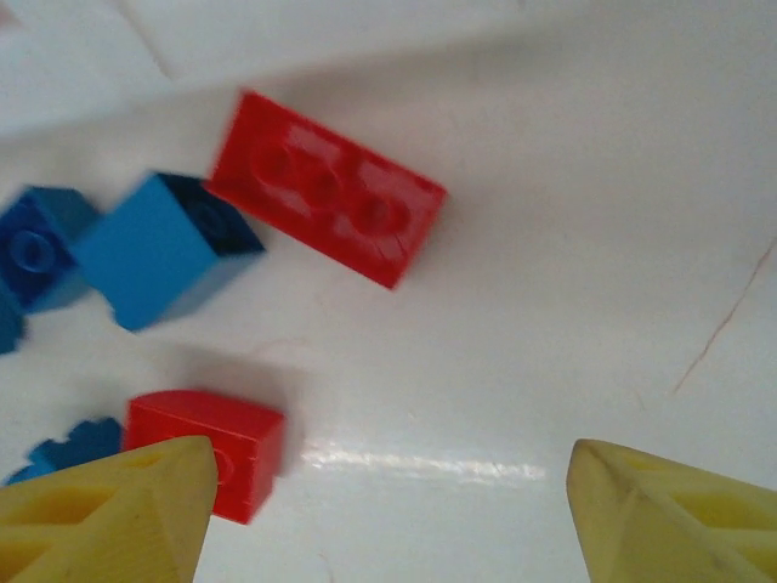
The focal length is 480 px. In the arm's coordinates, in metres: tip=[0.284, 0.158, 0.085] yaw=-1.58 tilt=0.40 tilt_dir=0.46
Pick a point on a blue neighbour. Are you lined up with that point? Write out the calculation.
Blue neighbour: at (158, 249)
Going straight down, the gripper lands at: (429, 372)
Offset right in the image ≈ -0.074 m
Offset up in the image ≈ 0.040 m
Image right, in the arm's axes = (cos(yaw), sin(yaw)) = (cos(-1.58), sin(-1.58)) = (-0.009, -1.000)
Image up, in the arm's axes = (-sin(yaw), cos(yaw)) = (1.000, -0.009)
Move = offset right × image right + offset up × image up = -0.074 × (-0.009, -1.000) + 0.040 × (1.000, -0.009) = (0.041, 0.074) m
New position = tip + move = (0.284, 0.158) + (0.041, 0.074) = (0.325, 0.232) m
Distance to move = √(0.041² + 0.074²) = 0.085 m
Lined up (within 0.02 m)? 0.085 ≥ 0.02, so no
